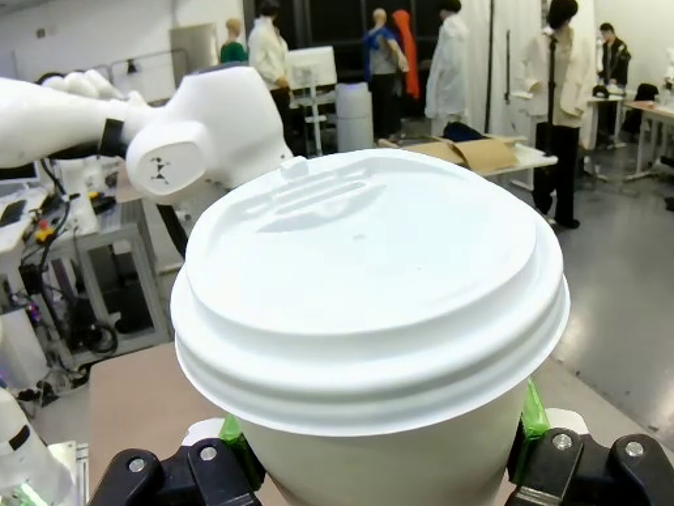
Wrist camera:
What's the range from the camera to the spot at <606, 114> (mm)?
5200 millimetres

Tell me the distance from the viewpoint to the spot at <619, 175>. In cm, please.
445.4 centimetres

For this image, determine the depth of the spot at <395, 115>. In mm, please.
5592 millimetres

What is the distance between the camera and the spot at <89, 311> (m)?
2.414 metres

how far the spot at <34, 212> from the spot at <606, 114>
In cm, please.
607.4 centimetres

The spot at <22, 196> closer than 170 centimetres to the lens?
no

